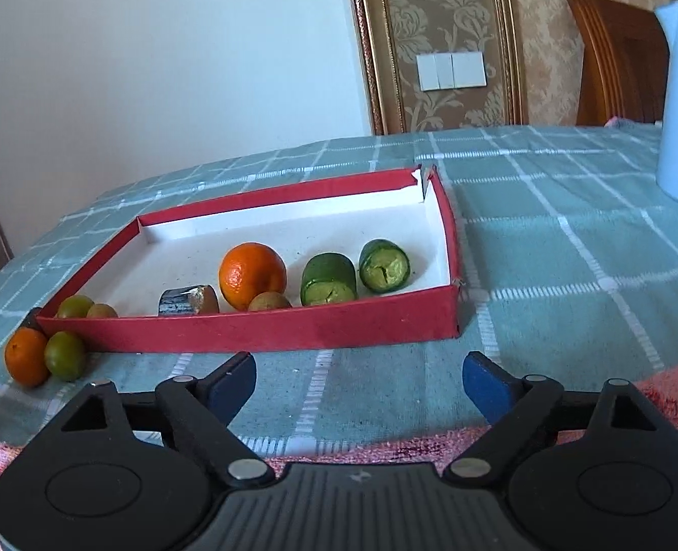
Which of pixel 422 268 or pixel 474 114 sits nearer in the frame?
pixel 422 268

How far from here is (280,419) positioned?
0.16 m

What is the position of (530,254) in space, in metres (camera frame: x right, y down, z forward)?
(0.132, -0.014, 0.238)

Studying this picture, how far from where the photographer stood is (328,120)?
2.820ft

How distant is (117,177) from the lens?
2.791 feet

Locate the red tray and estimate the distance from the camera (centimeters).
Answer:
(273, 334), 19.2 centimeters

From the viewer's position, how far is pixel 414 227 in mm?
292

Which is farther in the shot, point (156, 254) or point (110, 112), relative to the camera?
point (110, 112)

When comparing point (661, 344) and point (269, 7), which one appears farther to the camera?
point (269, 7)

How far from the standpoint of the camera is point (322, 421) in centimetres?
15.7

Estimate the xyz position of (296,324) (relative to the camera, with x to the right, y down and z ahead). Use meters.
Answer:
(-0.021, 0.024, 0.186)

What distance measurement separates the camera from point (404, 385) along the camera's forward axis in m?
0.17

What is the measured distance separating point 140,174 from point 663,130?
1045 mm

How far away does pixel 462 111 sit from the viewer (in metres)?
0.80

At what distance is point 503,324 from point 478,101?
78.5 centimetres

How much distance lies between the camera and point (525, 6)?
27.91 inches

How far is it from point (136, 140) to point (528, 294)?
94.2cm

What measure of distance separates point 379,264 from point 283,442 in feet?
0.38
